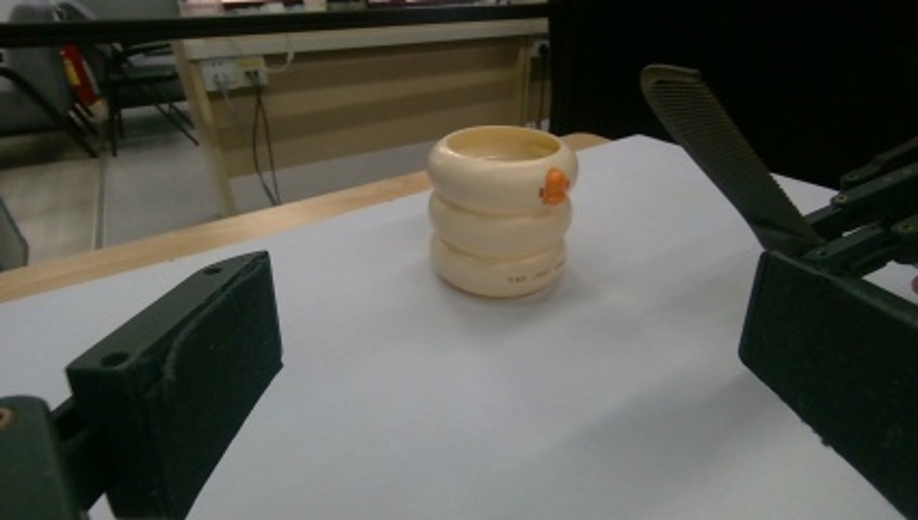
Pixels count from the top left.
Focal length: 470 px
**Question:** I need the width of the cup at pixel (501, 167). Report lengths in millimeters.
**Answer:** 96 mm

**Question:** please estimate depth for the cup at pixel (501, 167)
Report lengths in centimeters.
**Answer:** 28.5 cm

